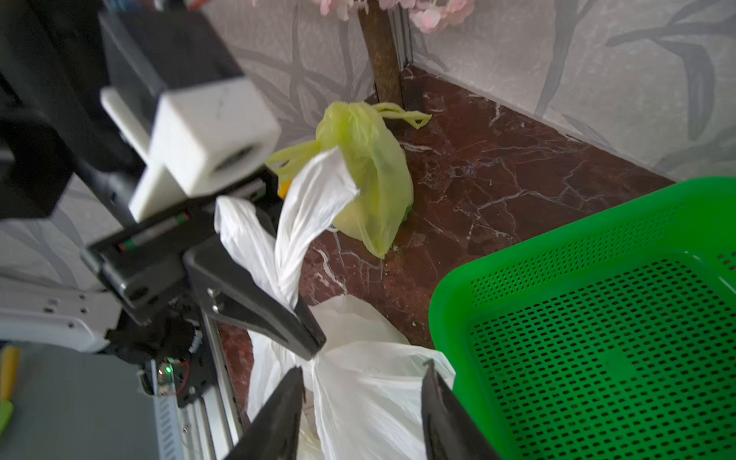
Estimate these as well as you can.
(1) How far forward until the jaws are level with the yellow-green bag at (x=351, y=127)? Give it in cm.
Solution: 33.8 cm
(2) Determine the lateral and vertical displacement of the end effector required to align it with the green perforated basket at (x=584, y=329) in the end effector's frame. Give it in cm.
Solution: 27.9 cm right / 15.9 cm down
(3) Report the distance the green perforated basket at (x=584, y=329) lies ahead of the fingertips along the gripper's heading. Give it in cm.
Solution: 17.7 cm
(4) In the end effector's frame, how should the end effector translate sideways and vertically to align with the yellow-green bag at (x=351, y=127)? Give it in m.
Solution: 0.016 m left / 0.047 m up
